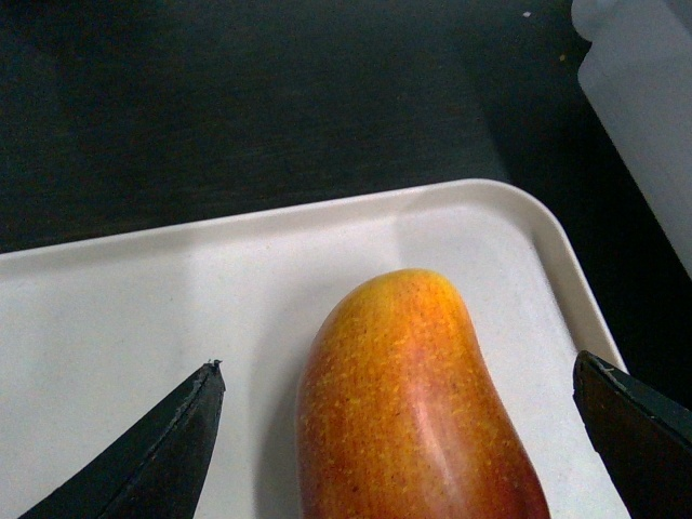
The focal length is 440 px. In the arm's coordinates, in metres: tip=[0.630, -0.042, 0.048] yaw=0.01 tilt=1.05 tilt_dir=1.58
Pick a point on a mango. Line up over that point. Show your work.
Mango: at (416, 406)
Where the gripper would land: (391, 373)
Gap right in the picture ≈ 0.005 m
Gap up in the picture ≈ -0.008 m
Picture right, in the arm's axes = (cos(yaw), sin(yaw)) = (cos(0.01), sin(0.01)) = (1.000, 0.010)
Picture up, in the arm's axes = (-sin(yaw), cos(yaw)) = (-0.010, 1.000)
Move = gap right × picture right + gap up × picture up = 0.005 × (1.000, 0.010) + (-0.008) × (-0.010, 1.000) = (0.005, -0.008) m
Target = tip + move = (0.630, -0.042) + (0.005, -0.008) = (0.635, -0.050) m
Length of the move = √(0.005² + (-0.008)²) = 0.009 m
Lined up before the move (within 0.02 m)? 0.009 < 0.02, so yes
